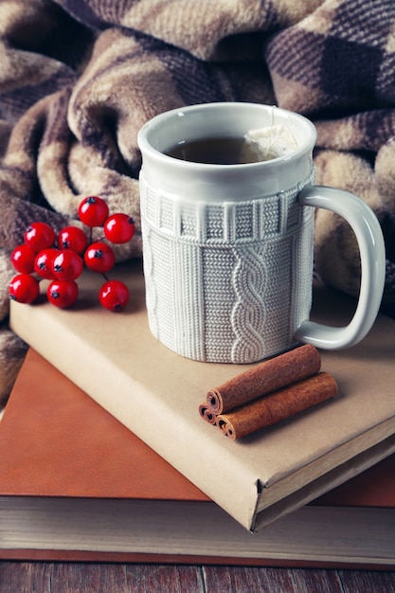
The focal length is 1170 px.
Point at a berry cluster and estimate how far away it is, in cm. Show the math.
Location: (71, 258)
Endpoints: (9, 287), (134, 227)
Apparent span = sqrt((134 - 9)**2 + (287 - 227)**2) = 139 px
Physical span ~ 7.5 cm
Distance from the camera = focal length * physical span / apparent span = 1170 * 7.5 / 139 = 63.1 cm
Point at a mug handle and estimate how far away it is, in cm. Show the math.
Location: (368, 267)
Endpoints: (350, 193), (350, 345)
Apparent span = 345 - 193 = 152 px
Physical span ~ 7.1 cm
Distance from the camera = focal length * physical span / apparent span = 1170 * 7.1 / 152 = 54.7 cm
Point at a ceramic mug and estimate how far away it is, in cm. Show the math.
Location: (241, 241)
Endpoints: (180, 108), (292, 345)
Apparent span = sqrt((292 - 180)**2 + (345 - 108)**2) = 262 px
Physical span ~ 12.6 cm
Distance from the camera = focal length * physical span / apparent span = 1170 * 12.6 / 262 = 56.3 cm
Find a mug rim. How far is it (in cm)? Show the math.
Location: (217, 107)
Endpoints: (137, 135), (315, 135)
Apparent span = 315 - 137 = 178 px
Physical span ~ 8.6 cm
Distance from the camera = focal length * physical span / apparent span = 1170 * 8.6 / 178 = 56.5 cm
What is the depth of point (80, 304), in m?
0.65
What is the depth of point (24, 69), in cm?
73.1
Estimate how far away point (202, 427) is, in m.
0.55
